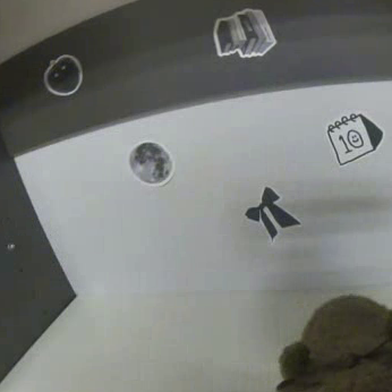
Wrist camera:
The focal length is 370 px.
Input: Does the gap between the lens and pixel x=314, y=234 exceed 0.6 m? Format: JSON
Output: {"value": false}
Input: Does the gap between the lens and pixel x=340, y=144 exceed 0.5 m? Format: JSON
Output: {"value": false}
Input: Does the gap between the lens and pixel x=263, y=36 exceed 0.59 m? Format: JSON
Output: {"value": false}
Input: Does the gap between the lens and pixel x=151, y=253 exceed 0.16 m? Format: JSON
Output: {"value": true}
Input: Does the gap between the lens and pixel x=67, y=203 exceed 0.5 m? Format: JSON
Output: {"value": false}
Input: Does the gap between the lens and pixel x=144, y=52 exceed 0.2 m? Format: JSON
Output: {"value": true}
